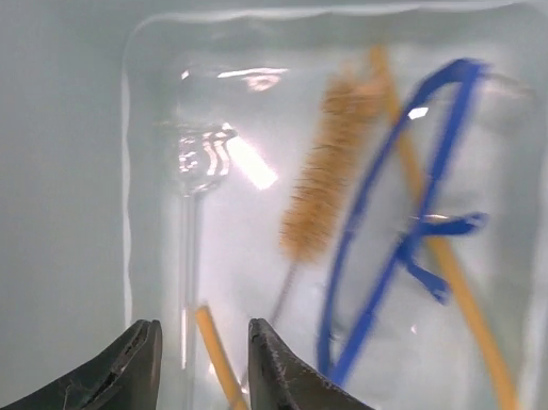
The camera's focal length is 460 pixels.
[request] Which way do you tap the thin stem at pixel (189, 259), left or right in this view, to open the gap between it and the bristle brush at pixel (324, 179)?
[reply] Left
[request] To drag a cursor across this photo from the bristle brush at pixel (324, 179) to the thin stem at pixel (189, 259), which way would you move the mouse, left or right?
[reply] Left
